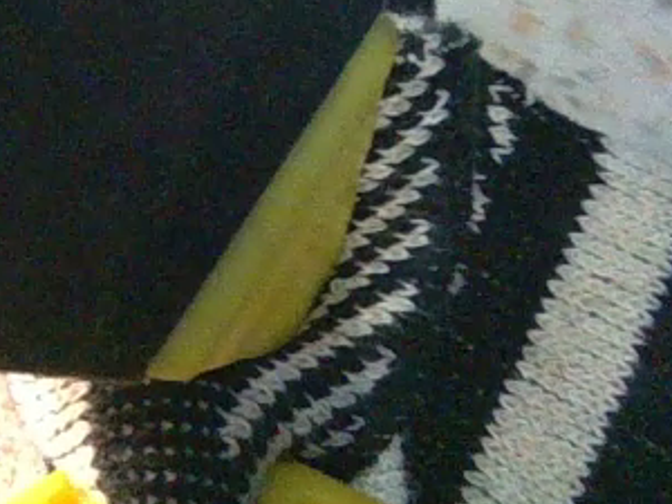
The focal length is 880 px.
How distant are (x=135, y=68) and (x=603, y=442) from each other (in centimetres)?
6.9

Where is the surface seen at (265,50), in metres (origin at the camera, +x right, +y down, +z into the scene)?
(-0.005, -0.015, 0.064)

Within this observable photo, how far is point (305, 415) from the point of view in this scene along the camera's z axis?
0.310 feet

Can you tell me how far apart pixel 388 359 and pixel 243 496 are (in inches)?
0.90

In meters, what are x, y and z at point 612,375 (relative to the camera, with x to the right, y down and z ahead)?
(0.029, 0.013, 0.102)

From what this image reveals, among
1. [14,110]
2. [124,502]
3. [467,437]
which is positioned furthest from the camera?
[467,437]

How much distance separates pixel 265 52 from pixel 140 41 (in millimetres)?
13

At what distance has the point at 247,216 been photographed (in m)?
0.070

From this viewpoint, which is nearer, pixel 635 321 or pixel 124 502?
pixel 124 502

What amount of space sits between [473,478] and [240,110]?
0.178ft

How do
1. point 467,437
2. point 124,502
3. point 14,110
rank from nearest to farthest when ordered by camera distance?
point 14,110 → point 124,502 → point 467,437

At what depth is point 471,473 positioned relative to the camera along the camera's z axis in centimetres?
10.0

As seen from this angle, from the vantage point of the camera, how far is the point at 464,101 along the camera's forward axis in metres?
0.105

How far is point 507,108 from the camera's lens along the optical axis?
0.111 m

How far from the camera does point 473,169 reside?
10.5 centimetres

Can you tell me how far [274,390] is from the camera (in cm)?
9.3

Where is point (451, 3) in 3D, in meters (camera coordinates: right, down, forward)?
(0.016, -0.036, 0.127)

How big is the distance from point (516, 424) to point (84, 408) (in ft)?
0.155

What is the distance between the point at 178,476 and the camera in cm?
8.2

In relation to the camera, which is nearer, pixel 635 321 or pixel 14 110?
pixel 14 110

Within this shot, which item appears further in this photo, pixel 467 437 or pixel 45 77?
pixel 467 437

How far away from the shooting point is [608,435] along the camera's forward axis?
0.329 feet

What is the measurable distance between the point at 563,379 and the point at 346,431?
25 mm
